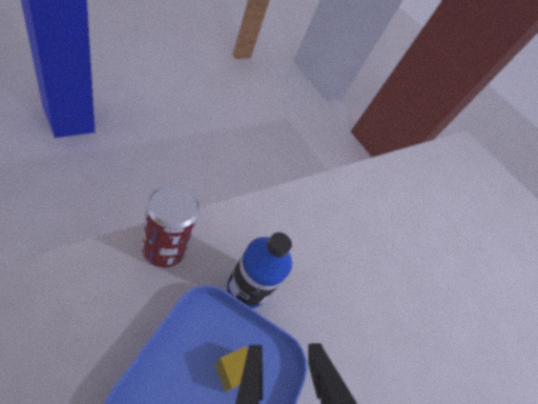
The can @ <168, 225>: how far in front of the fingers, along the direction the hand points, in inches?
10.9
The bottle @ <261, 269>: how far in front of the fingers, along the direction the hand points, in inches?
11.3
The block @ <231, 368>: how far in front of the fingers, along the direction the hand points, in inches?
10.5
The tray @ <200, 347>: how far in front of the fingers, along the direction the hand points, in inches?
12.0
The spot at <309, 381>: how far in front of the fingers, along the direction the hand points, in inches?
12.7
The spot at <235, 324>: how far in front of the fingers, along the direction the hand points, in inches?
13.4
